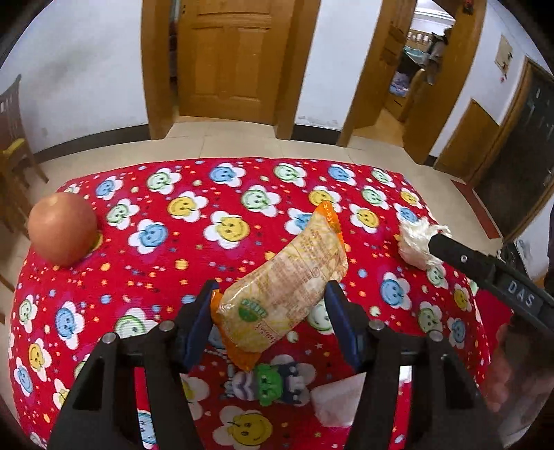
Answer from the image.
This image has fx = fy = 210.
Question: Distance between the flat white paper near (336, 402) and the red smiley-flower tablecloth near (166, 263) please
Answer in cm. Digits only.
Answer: 15.8

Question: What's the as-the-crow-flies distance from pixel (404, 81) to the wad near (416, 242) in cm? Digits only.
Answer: 396.4

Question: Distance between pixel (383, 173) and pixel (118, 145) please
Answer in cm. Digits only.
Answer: 163.0

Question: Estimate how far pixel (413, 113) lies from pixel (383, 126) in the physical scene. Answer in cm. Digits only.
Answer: 46.7

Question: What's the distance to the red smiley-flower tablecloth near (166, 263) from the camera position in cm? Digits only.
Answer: 15.4

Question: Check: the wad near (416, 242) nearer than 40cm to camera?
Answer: Yes

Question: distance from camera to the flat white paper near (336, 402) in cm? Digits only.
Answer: 9.3

